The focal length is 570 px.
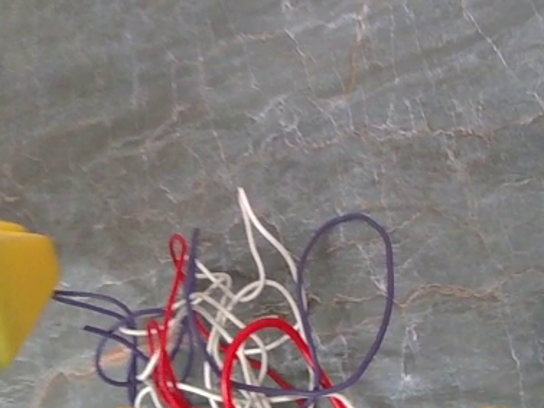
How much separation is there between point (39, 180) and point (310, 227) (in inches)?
5.67

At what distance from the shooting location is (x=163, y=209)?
237 mm

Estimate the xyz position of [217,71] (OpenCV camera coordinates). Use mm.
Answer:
(-23, -56, 242)

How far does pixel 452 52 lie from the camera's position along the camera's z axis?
19.6cm

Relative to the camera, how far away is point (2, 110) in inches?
11.80

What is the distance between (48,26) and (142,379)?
0.624 ft

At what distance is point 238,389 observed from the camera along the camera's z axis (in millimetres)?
202

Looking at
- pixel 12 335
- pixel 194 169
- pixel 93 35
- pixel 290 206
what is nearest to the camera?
pixel 12 335

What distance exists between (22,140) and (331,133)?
16.5 cm

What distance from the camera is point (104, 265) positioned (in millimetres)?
245

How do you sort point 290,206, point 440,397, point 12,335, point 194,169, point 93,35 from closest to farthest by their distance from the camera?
point 12,335 < point 440,397 < point 290,206 < point 194,169 < point 93,35

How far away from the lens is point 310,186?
20.9cm

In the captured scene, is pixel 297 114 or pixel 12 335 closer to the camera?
pixel 12 335

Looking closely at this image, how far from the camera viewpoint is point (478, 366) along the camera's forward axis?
16.8cm

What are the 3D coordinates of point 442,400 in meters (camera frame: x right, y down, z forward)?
(0.053, 0.061, 0.171)

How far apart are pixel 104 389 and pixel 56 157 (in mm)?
112

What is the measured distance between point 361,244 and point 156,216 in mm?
90

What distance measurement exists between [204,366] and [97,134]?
12.0cm

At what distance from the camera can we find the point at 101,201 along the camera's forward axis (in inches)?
10.01

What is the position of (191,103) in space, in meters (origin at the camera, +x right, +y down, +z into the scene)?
(-0.034, -0.043, 0.244)

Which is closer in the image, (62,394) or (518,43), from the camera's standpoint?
(518,43)

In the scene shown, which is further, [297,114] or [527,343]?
[297,114]

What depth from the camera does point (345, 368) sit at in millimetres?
187
